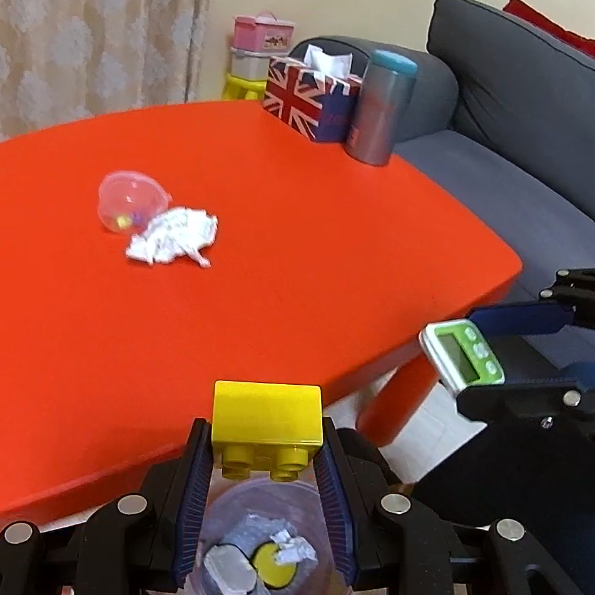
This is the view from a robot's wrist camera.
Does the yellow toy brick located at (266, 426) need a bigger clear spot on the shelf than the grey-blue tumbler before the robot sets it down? No
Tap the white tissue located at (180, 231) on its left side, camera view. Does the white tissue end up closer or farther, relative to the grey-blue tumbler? Closer
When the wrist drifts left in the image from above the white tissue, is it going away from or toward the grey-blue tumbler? Away from
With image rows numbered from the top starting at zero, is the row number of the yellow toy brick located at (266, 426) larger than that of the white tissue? Yes
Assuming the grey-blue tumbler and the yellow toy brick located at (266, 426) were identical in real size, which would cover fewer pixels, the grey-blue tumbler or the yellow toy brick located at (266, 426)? The grey-blue tumbler
